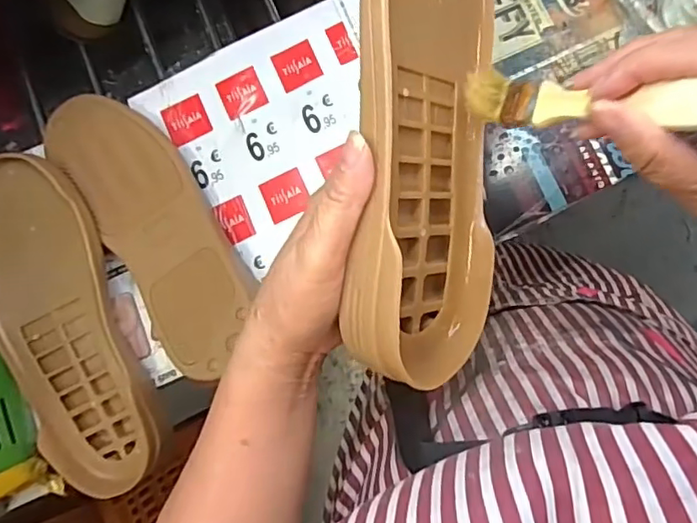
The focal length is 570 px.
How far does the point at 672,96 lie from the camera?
18.6cm

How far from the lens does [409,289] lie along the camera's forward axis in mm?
299

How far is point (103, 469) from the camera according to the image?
55.3cm

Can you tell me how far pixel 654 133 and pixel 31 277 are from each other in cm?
51.7

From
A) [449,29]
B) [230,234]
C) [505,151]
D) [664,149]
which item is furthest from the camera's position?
[230,234]

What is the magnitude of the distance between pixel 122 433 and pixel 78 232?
6.95 inches

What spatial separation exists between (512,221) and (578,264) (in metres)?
0.174

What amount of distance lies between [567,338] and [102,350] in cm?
39.2

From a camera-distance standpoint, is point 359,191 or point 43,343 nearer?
point 359,191

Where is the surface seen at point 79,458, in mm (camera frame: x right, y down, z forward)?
(-215, 156, 550)

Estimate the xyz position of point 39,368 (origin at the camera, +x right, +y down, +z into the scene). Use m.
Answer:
(-0.250, 0.082, 0.545)

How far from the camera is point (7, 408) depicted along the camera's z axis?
572 mm

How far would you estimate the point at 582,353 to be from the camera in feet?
1.028

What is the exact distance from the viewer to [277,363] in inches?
11.59

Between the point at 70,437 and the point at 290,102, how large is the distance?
0.338 meters

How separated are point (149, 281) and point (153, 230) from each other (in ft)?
0.139

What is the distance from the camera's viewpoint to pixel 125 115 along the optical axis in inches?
21.26

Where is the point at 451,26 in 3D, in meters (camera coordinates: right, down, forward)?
(0.060, -0.135, 0.304)

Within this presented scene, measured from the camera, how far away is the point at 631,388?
0.931ft

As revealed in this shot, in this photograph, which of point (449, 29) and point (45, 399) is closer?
point (449, 29)

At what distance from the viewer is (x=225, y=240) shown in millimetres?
520

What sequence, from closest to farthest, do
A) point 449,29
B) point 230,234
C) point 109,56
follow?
point 449,29
point 230,234
point 109,56

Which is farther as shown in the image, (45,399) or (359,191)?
(45,399)
